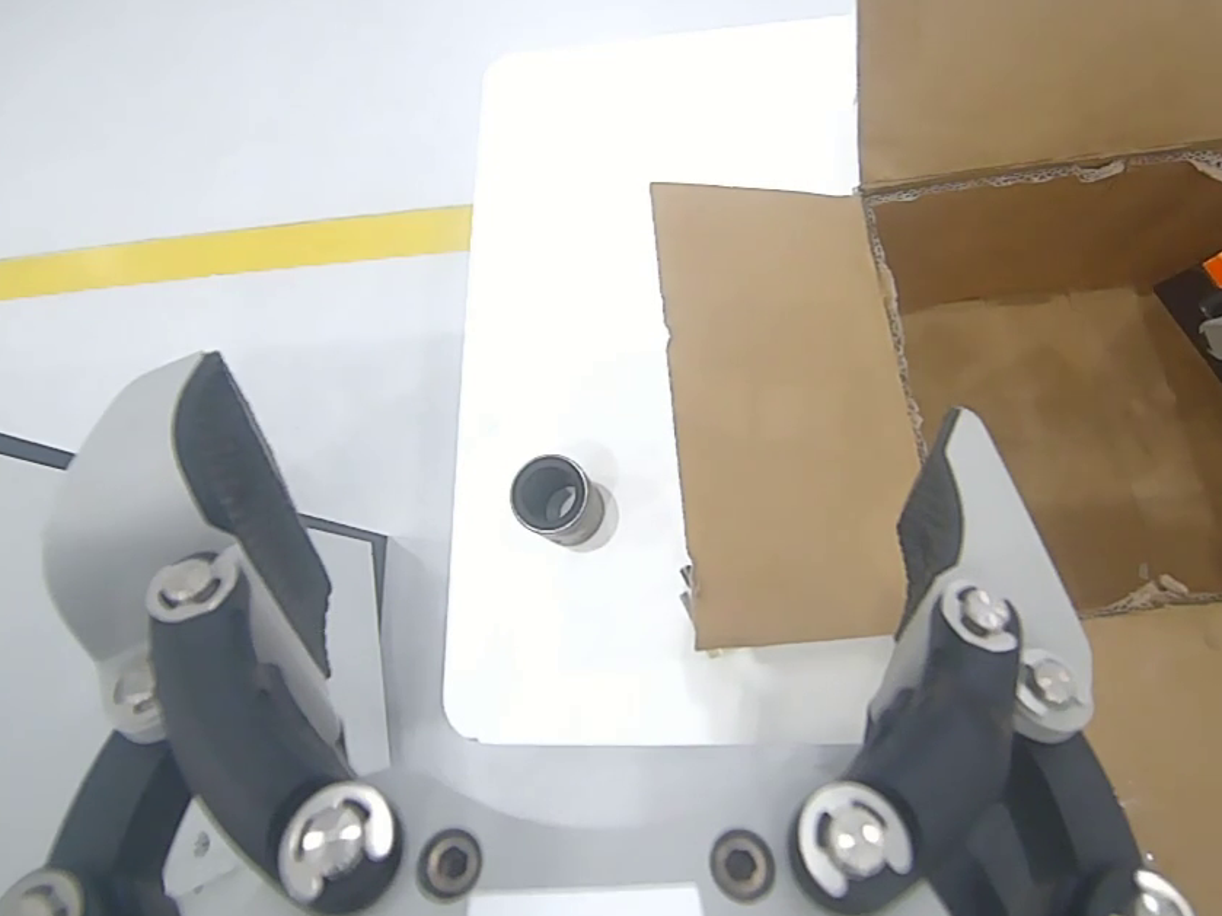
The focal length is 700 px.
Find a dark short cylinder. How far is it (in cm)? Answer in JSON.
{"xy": [555, 500], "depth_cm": 44.5}
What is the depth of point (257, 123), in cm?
146.7
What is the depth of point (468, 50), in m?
1.471
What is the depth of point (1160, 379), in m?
0.483
